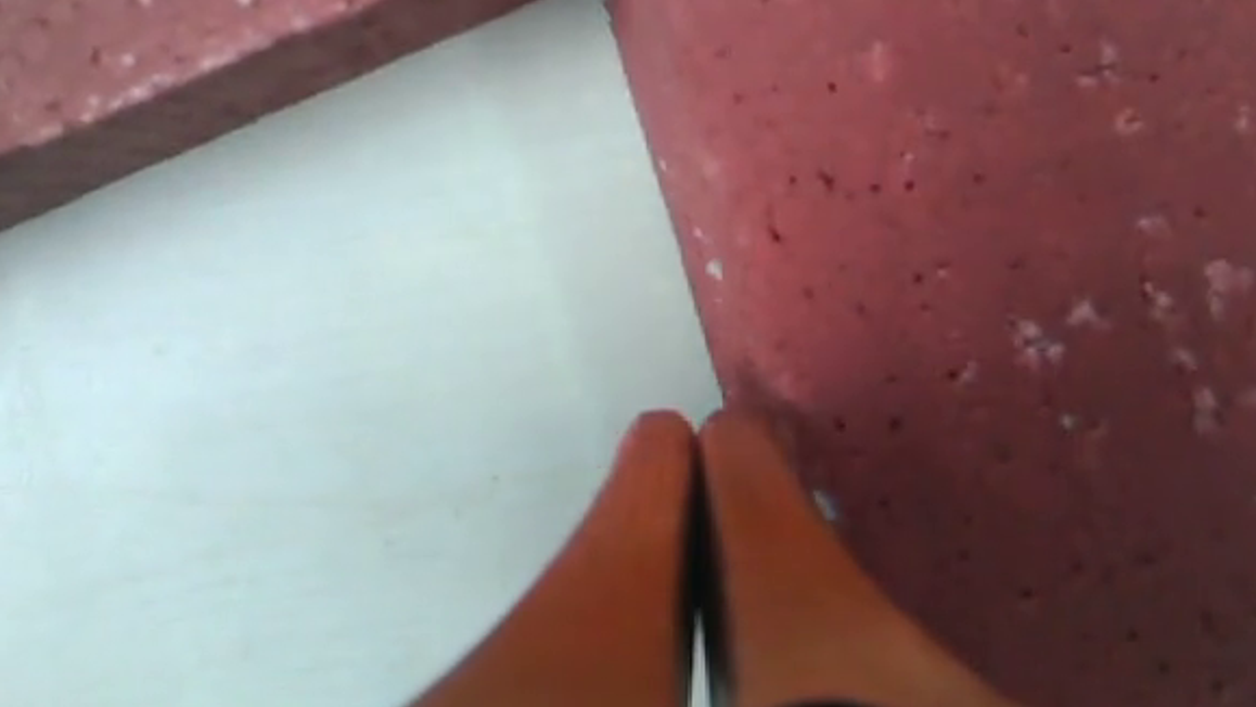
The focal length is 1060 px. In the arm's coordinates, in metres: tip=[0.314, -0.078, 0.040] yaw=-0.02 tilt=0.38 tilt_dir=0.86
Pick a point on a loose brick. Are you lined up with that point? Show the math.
Loose brick: pixel (1035, 285)
Spot straight below the gripper: (612, 388)
Error right in the picture ≈ 0.037 m
Error up in the picture ≈ 0.024 m
Picture right, in the arm's axes = (cos(yaw), sin(yaw)) = (cos(-0.02), sin(-0.02)) = (1.000, -0.020)
Picture up, in the arm's axes = (-sin(yaw), cos(yaw)) = (0.020, 1.000)
Move = error right * picture right + error up * picture up = 0.037 * (1.000, -0.020) + 0.024 * (0.020, 1.000) = (0.037, 0.023) m
Target = tip + move = (0.314, -0.078) + (0.037, 0.023) = (0.351, -0.055) m
Length of the move = sqrt(0.037^2 + 0.023^2) = 0.044 m
Lined up (within 0.02 m)? 0.044 >= 0.02, so no
